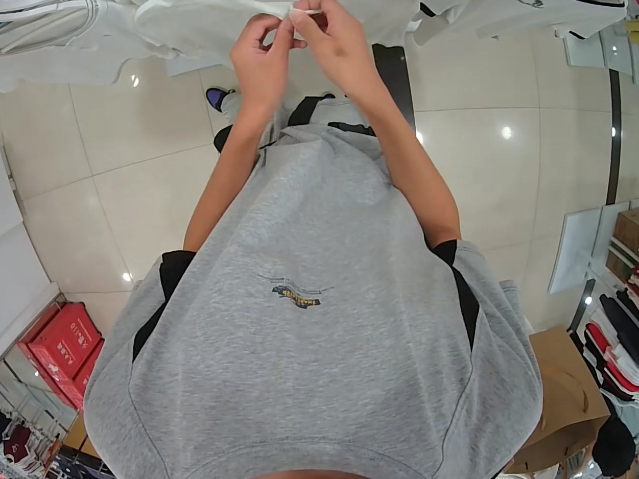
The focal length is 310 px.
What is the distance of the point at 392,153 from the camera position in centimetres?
35.8

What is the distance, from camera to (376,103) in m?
0.314

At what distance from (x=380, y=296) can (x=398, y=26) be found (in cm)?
46.4

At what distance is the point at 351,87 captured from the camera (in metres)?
0.302

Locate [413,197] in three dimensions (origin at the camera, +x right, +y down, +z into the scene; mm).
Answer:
(121, -51, 387)

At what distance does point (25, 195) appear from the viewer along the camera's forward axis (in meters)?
1.377

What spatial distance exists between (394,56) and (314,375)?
4.784 ft

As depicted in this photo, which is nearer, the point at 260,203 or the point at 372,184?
the point at 260,203

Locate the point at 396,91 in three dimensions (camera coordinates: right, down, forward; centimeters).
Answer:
(37.2, -66.2, 129.1)

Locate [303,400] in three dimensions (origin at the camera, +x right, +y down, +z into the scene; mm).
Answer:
(-7, 100, 177)

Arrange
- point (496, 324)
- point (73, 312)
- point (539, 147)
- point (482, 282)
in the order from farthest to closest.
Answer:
point (73, 312) > point (539, 147) > point (482, 282) > point (496, 324)

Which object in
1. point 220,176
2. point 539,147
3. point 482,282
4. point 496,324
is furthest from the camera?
point 539,147

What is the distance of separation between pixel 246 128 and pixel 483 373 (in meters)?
0.358

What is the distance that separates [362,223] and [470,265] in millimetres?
142

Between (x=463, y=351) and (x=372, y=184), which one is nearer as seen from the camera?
(x=463, y=351)

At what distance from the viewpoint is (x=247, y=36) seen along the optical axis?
29.2 centimetres

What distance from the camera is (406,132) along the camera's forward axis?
1.113ft

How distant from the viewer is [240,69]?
0.310 meters

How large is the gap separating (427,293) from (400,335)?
0.068 meters

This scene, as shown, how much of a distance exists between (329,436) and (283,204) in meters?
0.205

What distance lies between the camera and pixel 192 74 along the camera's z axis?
139.9cm

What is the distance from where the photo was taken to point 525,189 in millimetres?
1505
